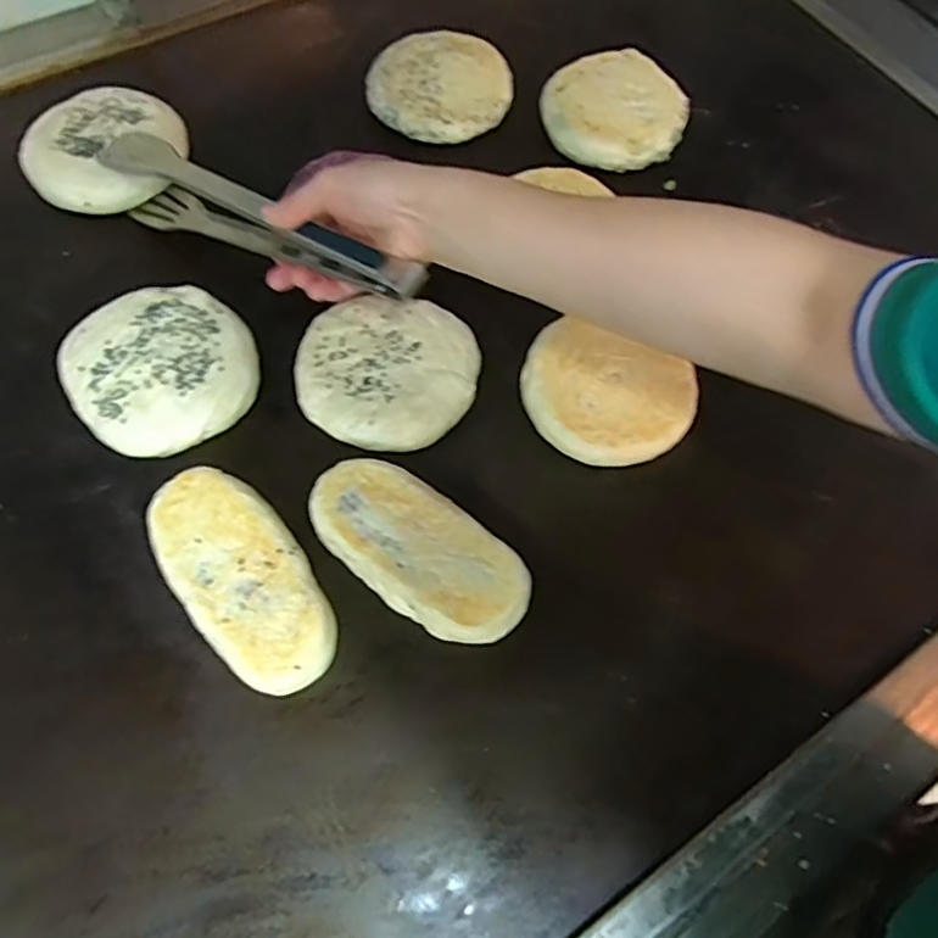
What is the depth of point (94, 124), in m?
0.530
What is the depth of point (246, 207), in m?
0.468
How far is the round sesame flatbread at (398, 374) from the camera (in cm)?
47.9
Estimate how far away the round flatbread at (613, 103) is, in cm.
59.6
